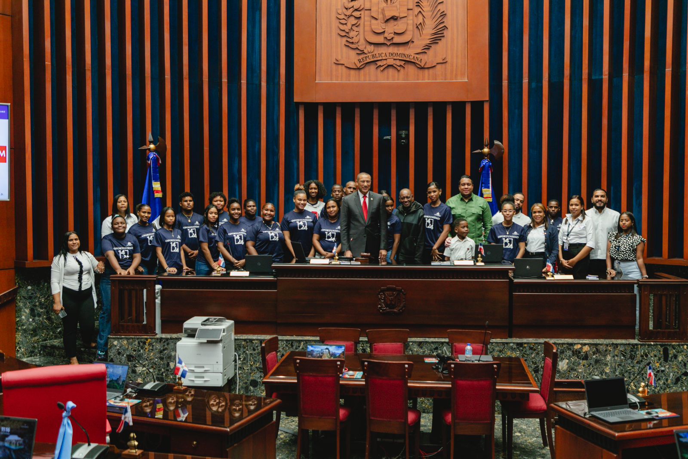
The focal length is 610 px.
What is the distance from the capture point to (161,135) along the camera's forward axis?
855 cm

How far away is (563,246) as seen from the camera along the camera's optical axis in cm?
693

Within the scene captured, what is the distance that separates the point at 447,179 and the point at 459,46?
75.4 inches

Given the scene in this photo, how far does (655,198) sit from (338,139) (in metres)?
4.43

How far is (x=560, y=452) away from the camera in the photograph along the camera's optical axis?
12.1 ft

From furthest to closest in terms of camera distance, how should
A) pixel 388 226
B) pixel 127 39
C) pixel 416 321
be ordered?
1. pixel 127 39
2. pixel 388 226
3. pixel 416 321

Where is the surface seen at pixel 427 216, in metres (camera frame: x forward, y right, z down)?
(6.98, 0.96, -0.15)

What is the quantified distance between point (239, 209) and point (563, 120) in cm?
479

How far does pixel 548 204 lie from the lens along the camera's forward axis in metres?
7.89

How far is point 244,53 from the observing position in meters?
8.88

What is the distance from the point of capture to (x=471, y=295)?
5.75 m

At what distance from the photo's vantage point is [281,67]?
8.98m

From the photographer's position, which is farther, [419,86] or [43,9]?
[419,86]

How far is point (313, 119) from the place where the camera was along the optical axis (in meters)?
9.23

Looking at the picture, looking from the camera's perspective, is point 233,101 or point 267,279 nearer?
point 267,279

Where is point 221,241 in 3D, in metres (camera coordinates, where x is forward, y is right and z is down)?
(6.75, -1.36, 0.14)

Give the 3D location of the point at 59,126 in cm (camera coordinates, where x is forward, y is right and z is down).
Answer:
(777, -364, -132)

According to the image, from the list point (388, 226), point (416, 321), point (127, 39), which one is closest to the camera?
point (416, 321)

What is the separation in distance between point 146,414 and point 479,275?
10.9ft

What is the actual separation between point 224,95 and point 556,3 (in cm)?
491

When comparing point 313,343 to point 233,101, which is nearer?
point 313,343

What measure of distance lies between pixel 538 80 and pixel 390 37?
221cm

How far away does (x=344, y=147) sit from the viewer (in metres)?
9.27
